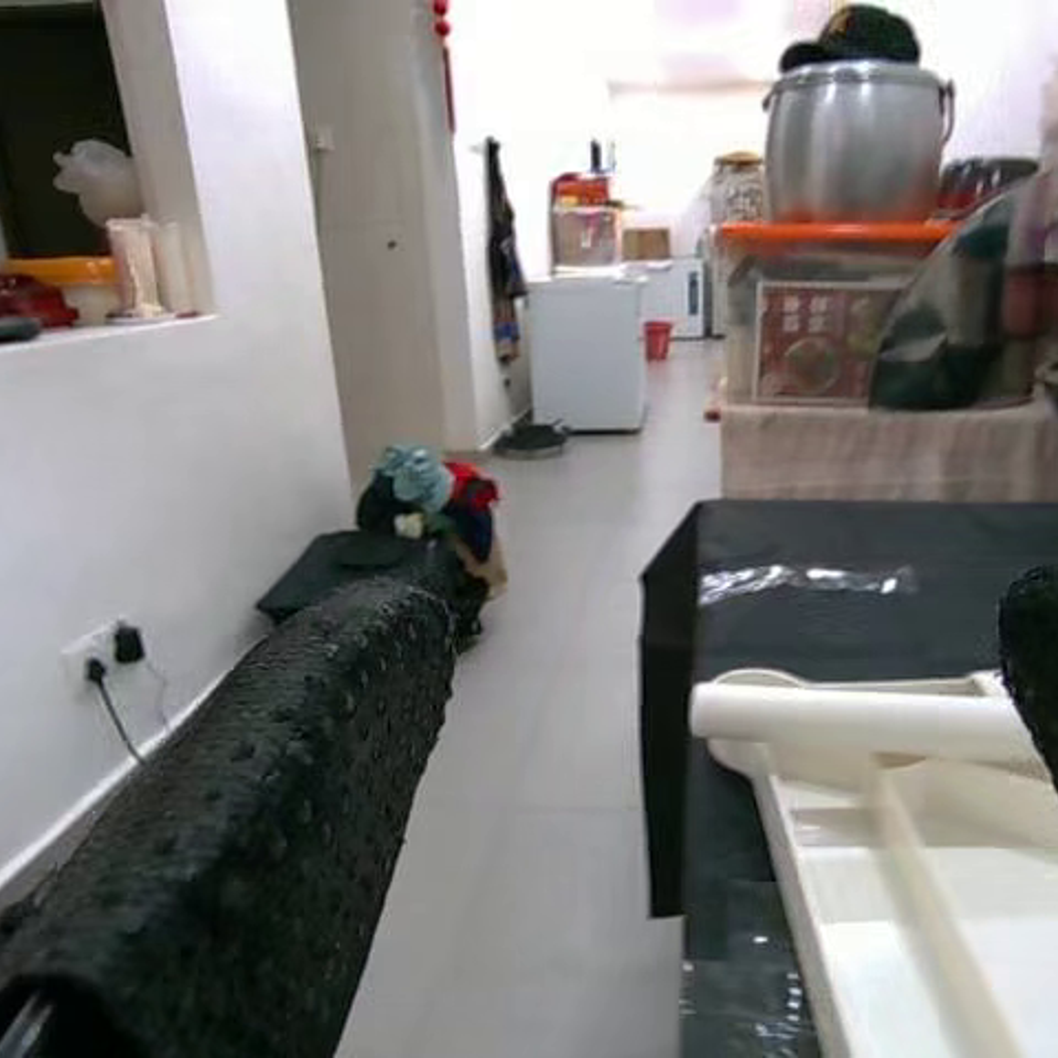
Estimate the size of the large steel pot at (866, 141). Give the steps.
True span: about 25.5 cm
Opposite edges: (768, 141), (946, 141)
Span in pixels = 946 - 768 = 178 px
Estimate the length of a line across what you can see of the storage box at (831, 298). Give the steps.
True span: about 24.9 cm
Opposite edges: (831, 226), (833, 403)
Span in pixels = sqrt((833 - 831)^2 + (403 - 226)^2) = 177 px
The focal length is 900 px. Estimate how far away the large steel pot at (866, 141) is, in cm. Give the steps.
Distance from the camera = focal length * true span / span in pixels = 900 * 25.5 / 178 = 128.9 cm
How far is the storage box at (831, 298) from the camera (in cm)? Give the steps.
Distance from the camera = focal length * true span / span in pixels = 900 * 24.9 / 177 = 126.6 cm
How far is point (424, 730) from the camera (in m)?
0.093
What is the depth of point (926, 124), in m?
1.258
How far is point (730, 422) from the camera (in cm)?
130.1
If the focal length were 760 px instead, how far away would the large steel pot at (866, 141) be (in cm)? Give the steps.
Distance from the camera = focal length * true span / span in pixels = 760 * 25.5 / 178 = 108.9 cm
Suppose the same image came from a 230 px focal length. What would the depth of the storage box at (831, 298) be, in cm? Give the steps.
Distance from the camera = focal length * true span / span in pixels = 230 * 24.9 / 177 = 32.4 cm
